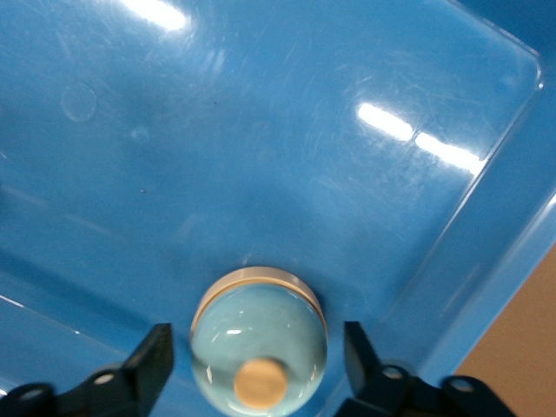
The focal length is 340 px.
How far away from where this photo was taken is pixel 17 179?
156 millimetres

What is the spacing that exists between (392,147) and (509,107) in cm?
5.2

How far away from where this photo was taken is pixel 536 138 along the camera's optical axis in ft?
0.443

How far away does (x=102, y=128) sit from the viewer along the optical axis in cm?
15.0

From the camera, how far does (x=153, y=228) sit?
16.0 centimetres

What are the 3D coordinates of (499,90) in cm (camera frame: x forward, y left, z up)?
(14.1, -9.3, 5.1)

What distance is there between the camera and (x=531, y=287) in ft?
0.541

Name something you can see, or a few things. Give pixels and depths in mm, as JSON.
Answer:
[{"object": "light blue bell", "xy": [258, 348], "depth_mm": 129}]

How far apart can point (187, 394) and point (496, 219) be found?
0.171 metres

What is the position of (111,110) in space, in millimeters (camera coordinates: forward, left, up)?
(148, 75, 44)

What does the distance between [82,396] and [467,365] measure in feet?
0.582

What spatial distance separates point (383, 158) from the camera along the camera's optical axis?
0.490ft

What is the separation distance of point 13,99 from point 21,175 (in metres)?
0.034

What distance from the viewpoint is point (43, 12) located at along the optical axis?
0.140m

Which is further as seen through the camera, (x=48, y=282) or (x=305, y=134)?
(x=48, y=282)

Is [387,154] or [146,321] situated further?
[146,321]

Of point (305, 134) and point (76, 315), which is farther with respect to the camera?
point (76, 315)

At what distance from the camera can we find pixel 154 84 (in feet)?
0.476
